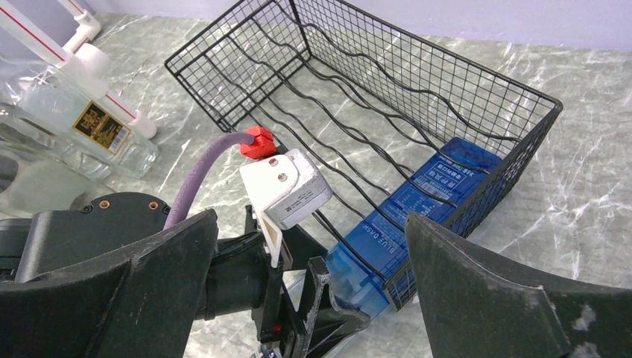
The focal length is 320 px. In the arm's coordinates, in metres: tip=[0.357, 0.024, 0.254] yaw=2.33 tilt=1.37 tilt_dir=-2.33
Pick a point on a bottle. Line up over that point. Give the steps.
Bottle: at (38, 89)
Spot straight below the gripper: (371, 295)
Error right in the image ~ -0.352 m
Error up in the image ~ 0.211 m
Image right, in the arm's axes = (cos(yaw), sin(yaw)) = (cos(2.33), sin(2.33)) = (-0.688, 0.725)
Image up, in the arm's axes = (-sin(yaw), cos(yaw)) = (-0.725, -0.688)
Move = error right * image right + error up * image up = -0.352 * (-0.688, 0.725) + 0.211 * (-0.725, -0.688) = (0.089, -0.400) m
Target = tip + move = (0.357, 0.024) + (0.089, -0.400) = (0.446, -0.376) m
Distance to move = sqrt(0.089**2 + (-0.400)**2) = 0.410 m
Lined up already (within 0.02 m)? 0.410 >= 0.02, so no
